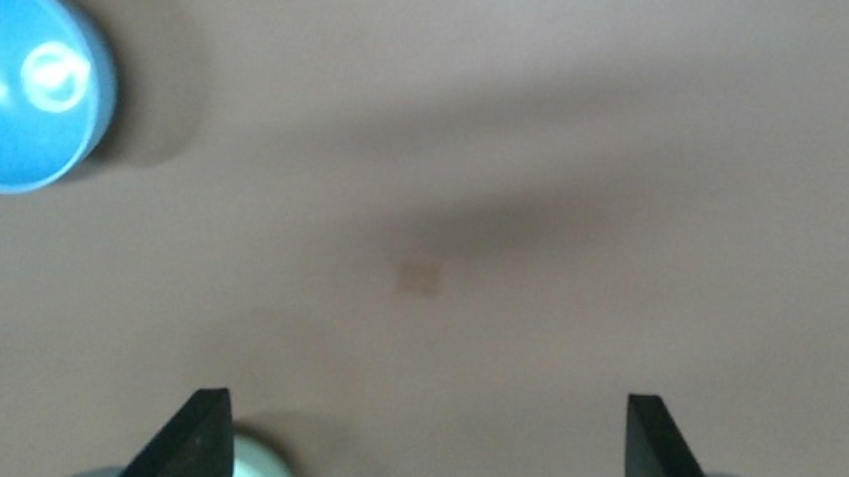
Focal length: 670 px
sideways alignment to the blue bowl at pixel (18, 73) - left by 29.8 centimeters
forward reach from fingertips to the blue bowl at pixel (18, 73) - 30.0 centimeters
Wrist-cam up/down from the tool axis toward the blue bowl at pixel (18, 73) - up
